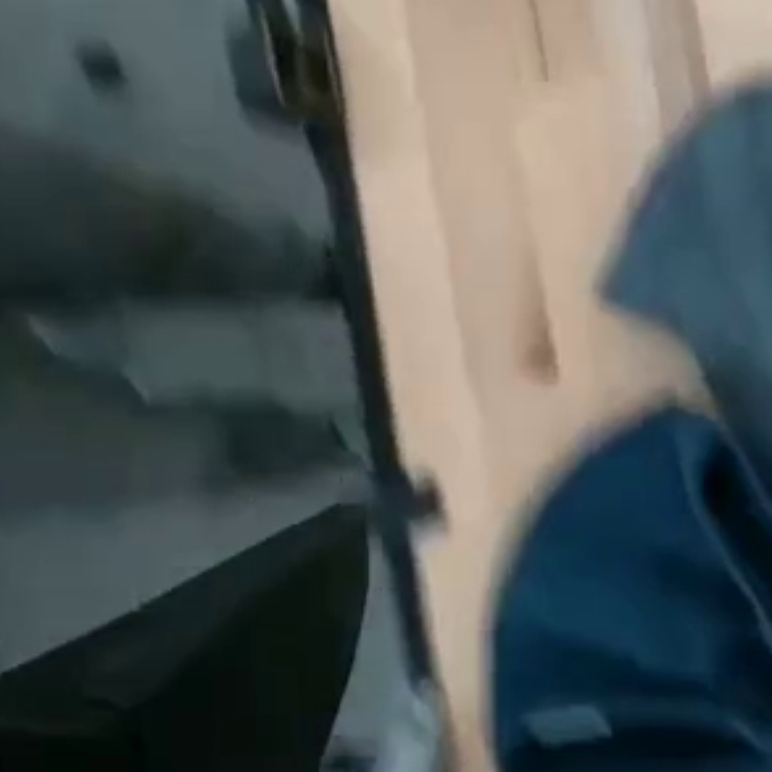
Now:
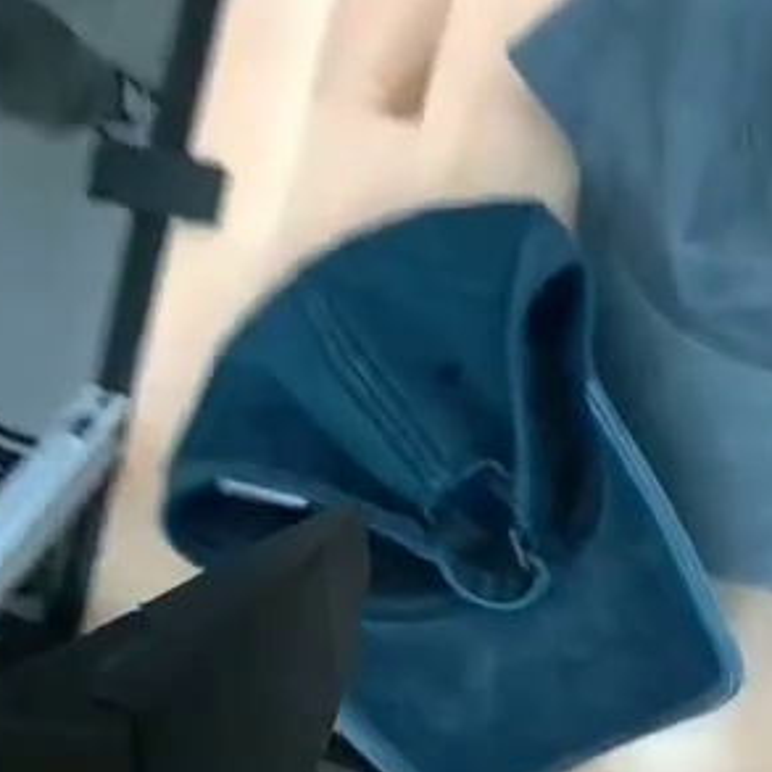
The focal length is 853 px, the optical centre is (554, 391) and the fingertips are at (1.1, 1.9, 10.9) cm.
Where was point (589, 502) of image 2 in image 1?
out of view
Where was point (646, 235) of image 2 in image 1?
[769, 382]
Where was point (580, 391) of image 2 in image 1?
out of view
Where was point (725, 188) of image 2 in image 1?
out of view
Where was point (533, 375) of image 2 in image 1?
[730, 536]
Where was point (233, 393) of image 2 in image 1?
[514, 654]
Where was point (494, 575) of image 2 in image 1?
out of view
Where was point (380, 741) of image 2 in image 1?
out of view
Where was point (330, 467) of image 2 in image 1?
[614, 681]
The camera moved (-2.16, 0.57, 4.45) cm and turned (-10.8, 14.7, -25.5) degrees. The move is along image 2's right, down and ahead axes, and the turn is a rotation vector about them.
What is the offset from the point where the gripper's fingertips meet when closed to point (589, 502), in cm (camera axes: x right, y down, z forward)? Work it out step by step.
In image 1: out of view, so can't triangulate
Estimated depth ~ 28.0 cm
Right of the camera = (x - centre x) * depth / focal length = (589 - 554) * 28.0 / 853 = 1.1 cm
Down from the camera = (y - centre y) * depth / focal length = (502 - 391) * 28.0 / 853 = 3.6 cm
Offset = (right, down, depth) - fingertips = (1.1, 3.6, 28.0) - (1.1, 1.9, 10.9) = (0.0, 1.7, 17.1) cm
Would closing now pinch that exact spot? no
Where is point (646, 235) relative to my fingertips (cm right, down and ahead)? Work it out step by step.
In image 1: (769, 382)
Lens distortion: small
Corrected for the turn = (769, 382) rotated by (10.8, -14.7, 25.5) degrees = (572, 271)
Parallax in x = 572 - 646 = -74 px
Pixels from centre = 572 - 554 = 18 px
Depth = (focal length * move right - pixels from centre * move ahead) / parallax = (853 * (-2.16) - 18 * 4.45) / (-74) = (-1842.48 - 80.1) / (-74) = -1922.58 / (-74) = 26.0 cm
Right of the camera = (x - centre x) * depth / focal length = (646 - 554) * 26.0 / 853 = 2.8 cm
Down from the camera = (y - centre y) * depth / focal length = (235 - 391) * 26.0 / 853 = -4.8 cm
Offset = (right, down, depth) - fingertips = (2.8, -4.8, 26.0) - (1.1, 1.9, 10.9) = (1.7, -6.7, 15.1) cm
Would closing now pinch that exact spot? no
